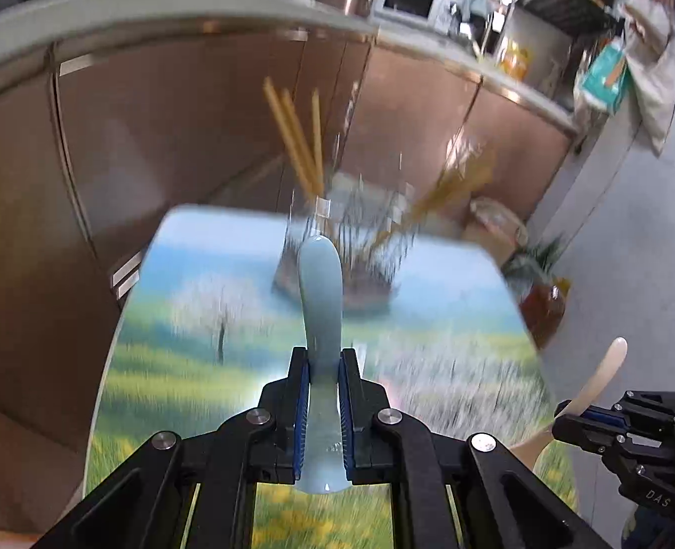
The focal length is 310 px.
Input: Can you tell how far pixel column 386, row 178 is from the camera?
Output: About 1356 millimeters
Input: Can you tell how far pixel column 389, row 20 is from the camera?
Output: About 1244 millimeters
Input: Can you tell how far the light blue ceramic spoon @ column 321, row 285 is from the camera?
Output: About 108 millimeters
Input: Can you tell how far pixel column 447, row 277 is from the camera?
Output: About 478 millimeters
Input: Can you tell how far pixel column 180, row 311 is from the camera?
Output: About 319 millimeters
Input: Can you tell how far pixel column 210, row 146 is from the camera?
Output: About 473 millimeters
